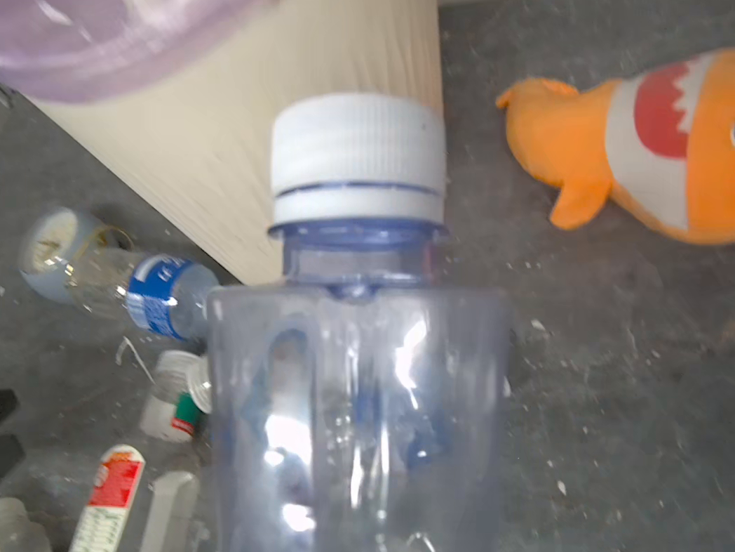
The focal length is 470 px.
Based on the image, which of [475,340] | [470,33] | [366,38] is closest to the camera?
[475,340]

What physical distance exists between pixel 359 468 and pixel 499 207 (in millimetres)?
359

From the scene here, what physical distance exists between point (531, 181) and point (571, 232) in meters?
0.056

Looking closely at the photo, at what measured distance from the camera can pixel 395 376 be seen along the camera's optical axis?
6.2 cm

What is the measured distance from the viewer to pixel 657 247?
346mm

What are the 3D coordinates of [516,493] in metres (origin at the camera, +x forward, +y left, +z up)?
(0.294, -0.095, -0.132)

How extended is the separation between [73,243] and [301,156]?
0.449 metres

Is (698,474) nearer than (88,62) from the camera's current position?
No

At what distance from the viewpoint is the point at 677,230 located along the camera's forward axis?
0.293 meters

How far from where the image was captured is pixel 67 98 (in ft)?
0.687

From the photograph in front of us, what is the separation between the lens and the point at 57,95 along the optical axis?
208 millimetres

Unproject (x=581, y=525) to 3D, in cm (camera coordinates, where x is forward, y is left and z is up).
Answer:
(27.7, -13.0, -14.3)

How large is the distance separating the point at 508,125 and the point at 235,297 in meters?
0.378

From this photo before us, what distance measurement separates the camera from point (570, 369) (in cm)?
32.2

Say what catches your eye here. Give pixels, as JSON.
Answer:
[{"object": "clear white-capped bottle", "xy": [353, 429]}]

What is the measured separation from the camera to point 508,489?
0.296 meters

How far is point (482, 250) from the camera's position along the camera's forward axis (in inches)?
15.01

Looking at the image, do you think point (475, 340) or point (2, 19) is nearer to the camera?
point (475, 340)
